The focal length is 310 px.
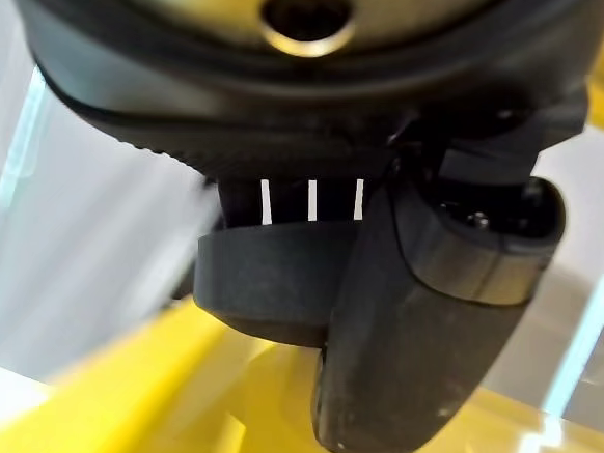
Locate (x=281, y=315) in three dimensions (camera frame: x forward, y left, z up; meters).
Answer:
(0.088, 0.006, -0.025)

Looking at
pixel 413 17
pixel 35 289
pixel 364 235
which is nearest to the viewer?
pixel 413 17

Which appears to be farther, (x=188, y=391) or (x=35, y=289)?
(x=35, y=289)

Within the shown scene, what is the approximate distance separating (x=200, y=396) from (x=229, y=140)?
11.3 centimetres

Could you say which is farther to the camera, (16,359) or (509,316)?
(16,359)

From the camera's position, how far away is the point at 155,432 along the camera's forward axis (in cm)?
10.9

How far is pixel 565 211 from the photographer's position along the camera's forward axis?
60 mm

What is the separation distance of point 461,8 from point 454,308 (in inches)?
2.07

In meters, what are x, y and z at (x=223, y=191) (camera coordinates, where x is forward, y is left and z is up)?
(0.103, 0.025, 0.011)

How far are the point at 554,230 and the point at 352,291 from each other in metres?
0.042

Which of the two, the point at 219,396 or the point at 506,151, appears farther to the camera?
the point at 219,396

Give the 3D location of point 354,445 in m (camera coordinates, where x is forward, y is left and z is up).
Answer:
(0.088, -0.015, -0.063)

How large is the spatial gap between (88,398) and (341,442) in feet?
0.293

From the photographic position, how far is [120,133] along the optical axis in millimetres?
64

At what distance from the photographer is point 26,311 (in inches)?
31.76

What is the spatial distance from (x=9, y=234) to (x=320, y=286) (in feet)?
3.261

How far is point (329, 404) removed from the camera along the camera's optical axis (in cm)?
8.5

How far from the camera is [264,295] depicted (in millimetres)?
90

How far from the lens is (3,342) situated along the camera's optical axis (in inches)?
31.85

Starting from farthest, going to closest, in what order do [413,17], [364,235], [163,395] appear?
[163,395]
[364,235]
[413,17]

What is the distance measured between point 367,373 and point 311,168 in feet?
0.167

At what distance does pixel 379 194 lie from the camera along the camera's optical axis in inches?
2.63

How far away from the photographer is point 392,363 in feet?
0.235
